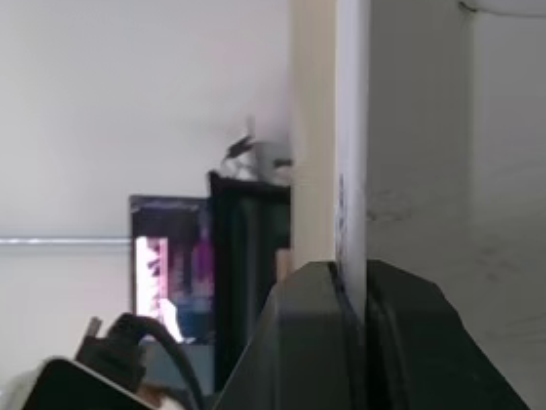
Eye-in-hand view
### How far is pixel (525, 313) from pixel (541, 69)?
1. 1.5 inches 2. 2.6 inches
1. 1.5 inches

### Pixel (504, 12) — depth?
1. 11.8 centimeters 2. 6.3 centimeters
1. 11.8 centimeters

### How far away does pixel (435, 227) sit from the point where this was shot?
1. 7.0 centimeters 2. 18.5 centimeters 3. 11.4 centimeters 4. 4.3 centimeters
3. 11.4 centimeters

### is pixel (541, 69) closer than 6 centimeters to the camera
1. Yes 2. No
2. No

